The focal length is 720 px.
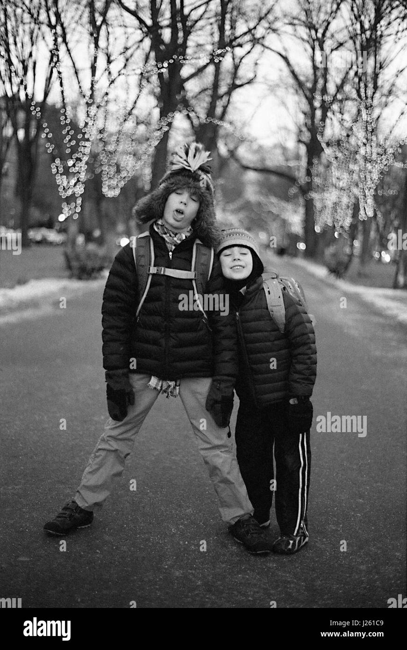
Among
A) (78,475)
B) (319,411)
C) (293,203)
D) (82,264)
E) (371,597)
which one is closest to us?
(371,597)

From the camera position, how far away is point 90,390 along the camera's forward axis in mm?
7098

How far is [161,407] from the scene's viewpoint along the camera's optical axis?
669cm

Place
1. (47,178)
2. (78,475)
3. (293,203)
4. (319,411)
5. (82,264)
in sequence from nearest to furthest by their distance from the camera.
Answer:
1. (78,475)
2. (319,411)
3. (82,264)
4. (293,203)
5. (47,178)

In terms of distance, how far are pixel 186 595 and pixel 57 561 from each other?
0.68 meters

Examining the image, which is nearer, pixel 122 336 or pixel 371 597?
pixel 371 597

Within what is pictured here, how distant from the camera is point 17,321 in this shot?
459 inches

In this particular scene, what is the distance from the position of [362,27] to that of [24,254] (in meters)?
18.8

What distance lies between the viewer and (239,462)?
150 inches

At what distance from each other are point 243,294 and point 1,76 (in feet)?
62.1

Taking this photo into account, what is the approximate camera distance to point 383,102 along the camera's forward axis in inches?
797

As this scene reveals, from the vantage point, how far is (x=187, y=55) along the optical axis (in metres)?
18.8

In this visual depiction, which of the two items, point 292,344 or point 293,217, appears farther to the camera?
point 293,217

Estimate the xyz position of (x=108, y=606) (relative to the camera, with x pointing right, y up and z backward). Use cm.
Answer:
(-39, -115, -294)

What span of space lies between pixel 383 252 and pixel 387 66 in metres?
23.7

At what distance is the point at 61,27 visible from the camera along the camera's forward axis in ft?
58.6

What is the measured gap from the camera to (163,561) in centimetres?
339

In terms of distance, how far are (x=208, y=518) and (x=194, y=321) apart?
112cm

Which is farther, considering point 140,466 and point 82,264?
point 82,264

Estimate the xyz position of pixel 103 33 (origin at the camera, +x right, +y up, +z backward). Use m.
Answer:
(-2.60, 7.55, -18.69)

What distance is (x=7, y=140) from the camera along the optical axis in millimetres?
28828

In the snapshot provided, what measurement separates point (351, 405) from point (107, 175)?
24.3m

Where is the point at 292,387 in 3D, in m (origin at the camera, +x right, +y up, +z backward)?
(0.43, -0.30, -3.49)
